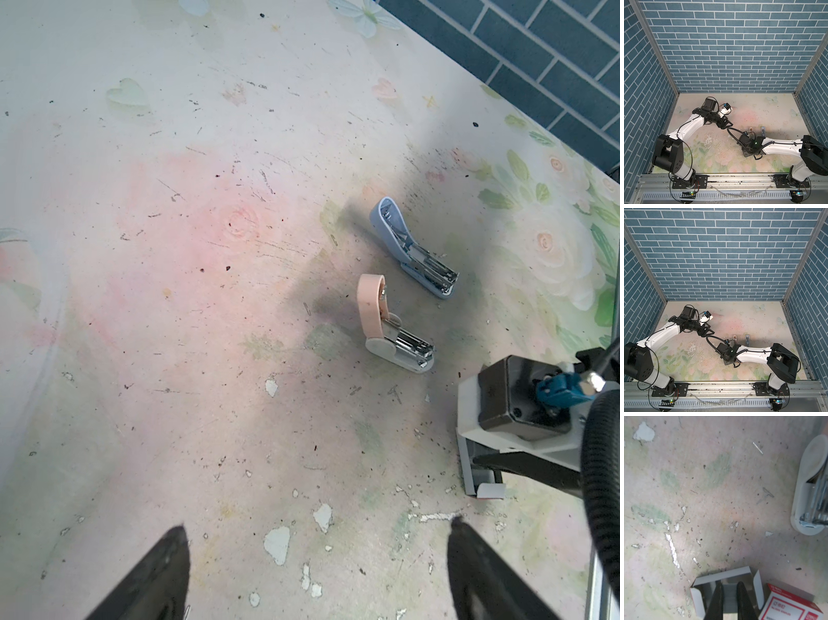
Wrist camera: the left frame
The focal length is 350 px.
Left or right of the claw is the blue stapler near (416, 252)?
Confirmed: right.
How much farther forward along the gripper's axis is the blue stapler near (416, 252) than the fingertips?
274 mm forward.
